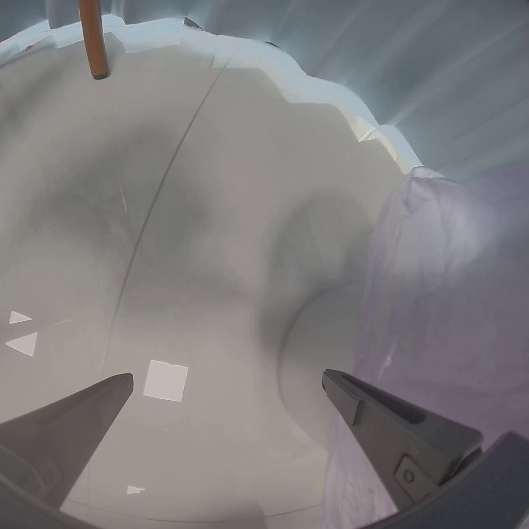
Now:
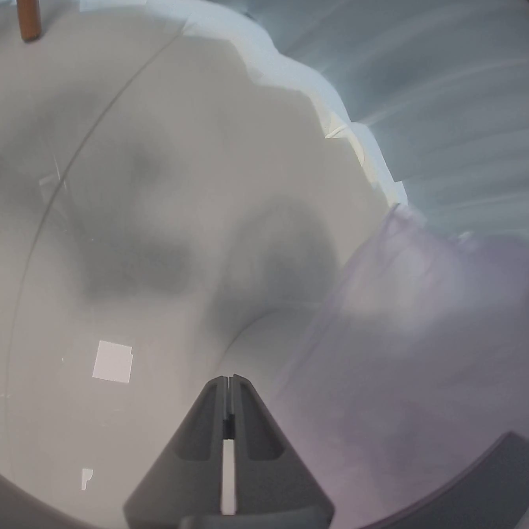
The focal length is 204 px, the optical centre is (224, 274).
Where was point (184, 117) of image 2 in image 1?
[245, 136]
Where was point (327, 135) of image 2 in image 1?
[359, 139]
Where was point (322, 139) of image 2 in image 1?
[354, 143]
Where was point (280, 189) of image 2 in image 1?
[329, 188]
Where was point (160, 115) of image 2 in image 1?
[227, 136]
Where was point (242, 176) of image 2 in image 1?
[297, 179]
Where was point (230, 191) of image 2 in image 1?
[290, 191]
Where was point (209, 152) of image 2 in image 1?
[269, 162]
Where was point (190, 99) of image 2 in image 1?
[246, 122]
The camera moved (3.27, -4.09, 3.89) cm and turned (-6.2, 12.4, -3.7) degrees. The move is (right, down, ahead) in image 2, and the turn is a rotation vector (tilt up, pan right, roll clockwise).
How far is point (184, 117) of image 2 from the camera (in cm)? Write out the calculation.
Match in image 1: (245, 136)
Lens distortion: too large to triangulate
Depth by eye ≈ 17.7 cm
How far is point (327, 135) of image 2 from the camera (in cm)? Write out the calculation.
Match in image 1: (359, 139)
Lens distortion: too large to triangulate
Depth by eye ≈ 31.8 cm
